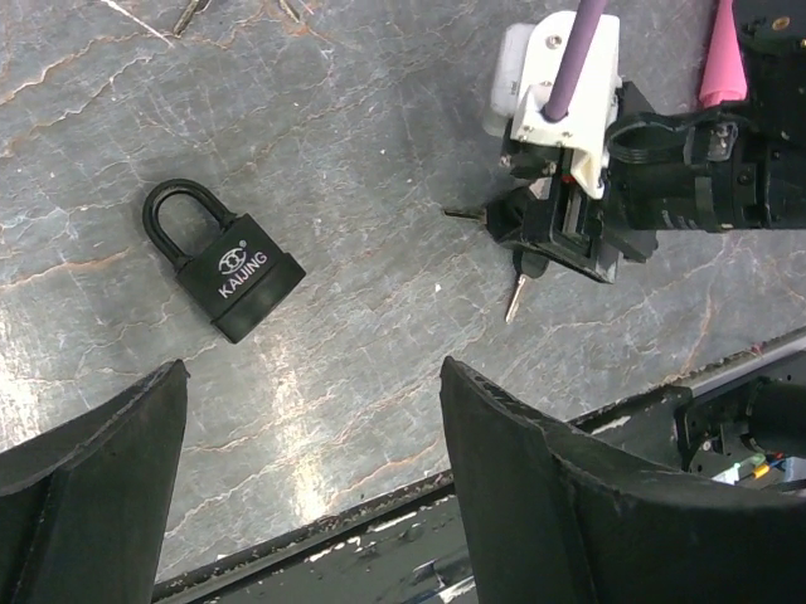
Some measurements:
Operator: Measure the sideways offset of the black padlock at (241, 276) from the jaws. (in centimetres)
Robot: 4.0 cm left.
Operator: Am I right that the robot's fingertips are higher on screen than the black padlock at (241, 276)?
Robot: No.
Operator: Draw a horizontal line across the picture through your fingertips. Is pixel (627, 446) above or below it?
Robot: Below.
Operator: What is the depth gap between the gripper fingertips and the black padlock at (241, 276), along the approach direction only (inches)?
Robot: About 4.5 in.
